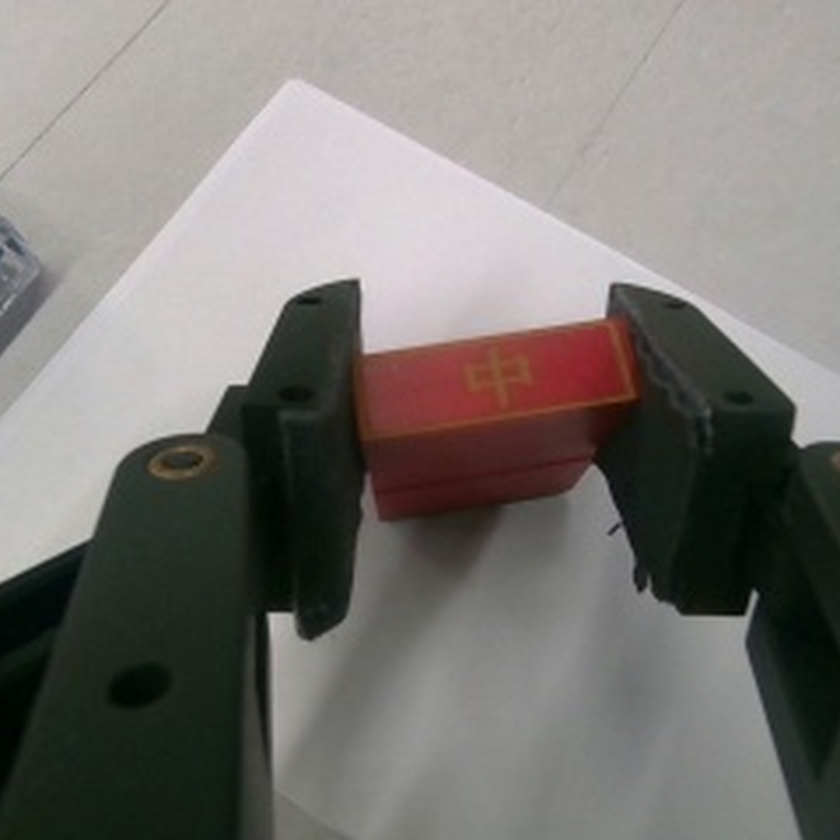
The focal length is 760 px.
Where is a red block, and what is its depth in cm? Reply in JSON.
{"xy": [488, 411], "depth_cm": 9.3}
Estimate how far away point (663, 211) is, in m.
0.146
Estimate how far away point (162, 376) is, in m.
0.132
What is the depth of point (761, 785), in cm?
11.4
